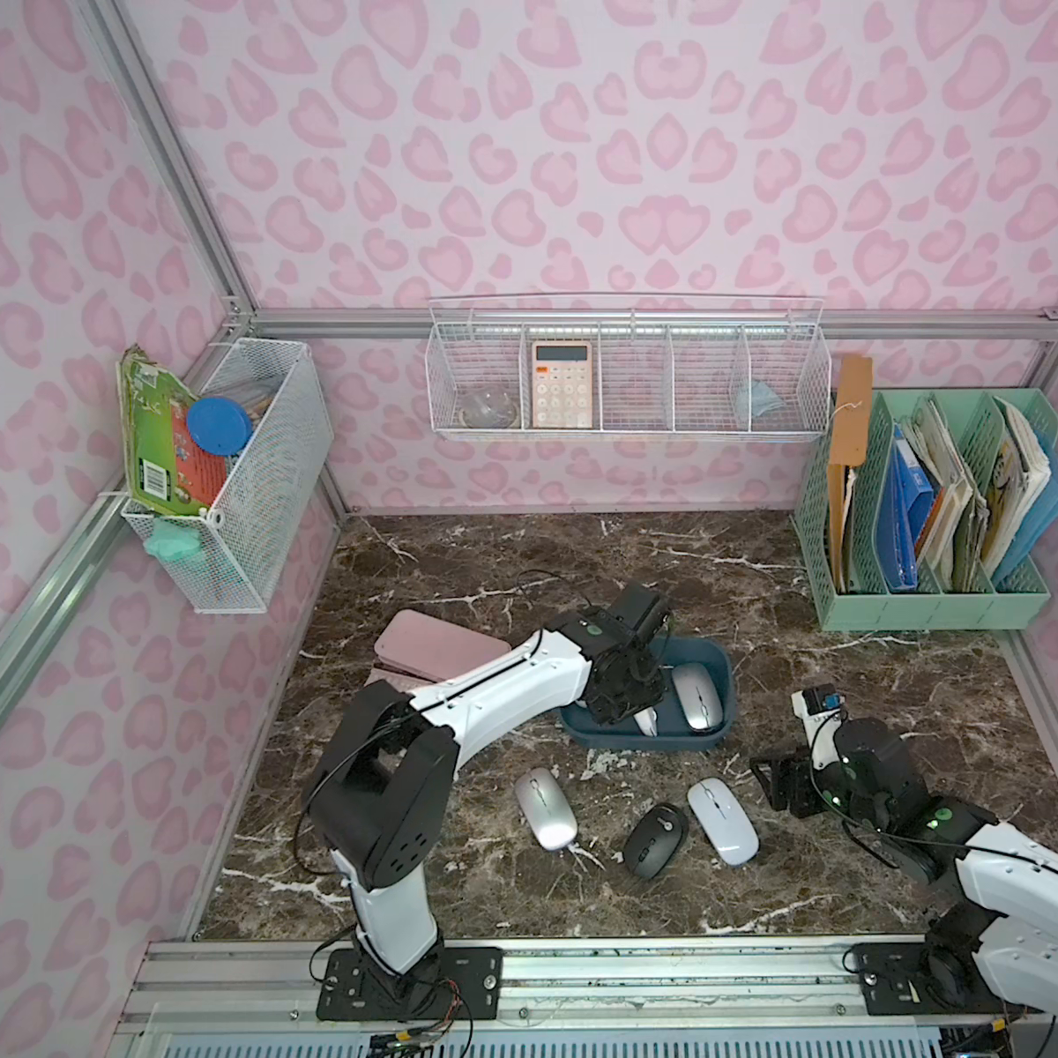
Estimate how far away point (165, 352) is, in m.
0.816
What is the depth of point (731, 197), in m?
0.866
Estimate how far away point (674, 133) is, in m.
0.810
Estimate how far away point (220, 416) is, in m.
0.758
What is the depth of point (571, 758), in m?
0.925
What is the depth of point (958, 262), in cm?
92.8
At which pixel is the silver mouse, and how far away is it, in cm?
(547, 810), 86.0 cm
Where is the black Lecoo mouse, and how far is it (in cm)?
(651, 843), 82.8 cm
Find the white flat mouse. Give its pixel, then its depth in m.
(719, 811), 0.853 m
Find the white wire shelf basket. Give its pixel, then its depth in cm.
(542, 367), 96.0 cm
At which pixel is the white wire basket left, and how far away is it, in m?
(230, 555), 0.740 m
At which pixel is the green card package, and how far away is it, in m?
(167, 473), 0.708 m
